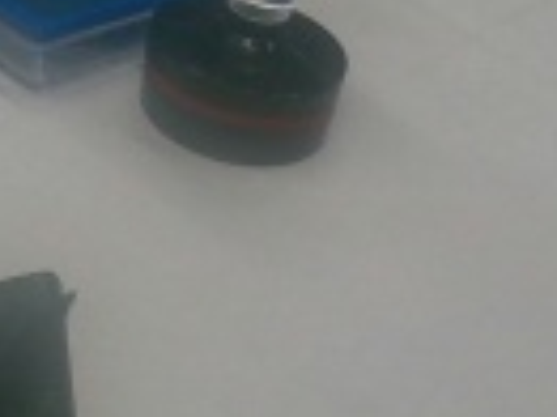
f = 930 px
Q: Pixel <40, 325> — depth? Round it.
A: 9 centimeters
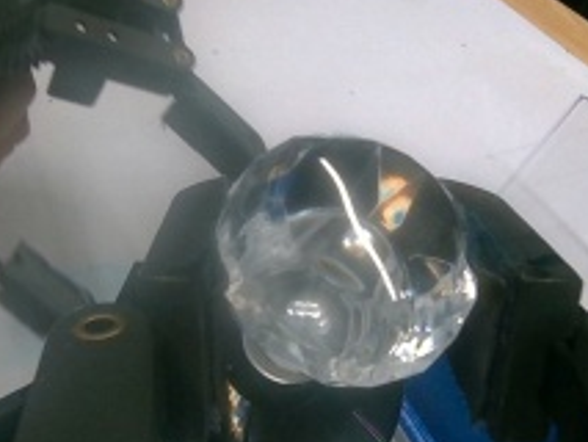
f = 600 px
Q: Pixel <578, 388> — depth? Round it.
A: 7 centimeters
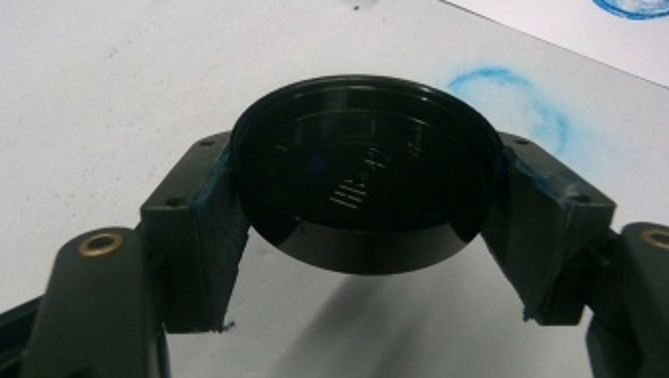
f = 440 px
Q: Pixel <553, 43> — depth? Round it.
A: 18 centimeters
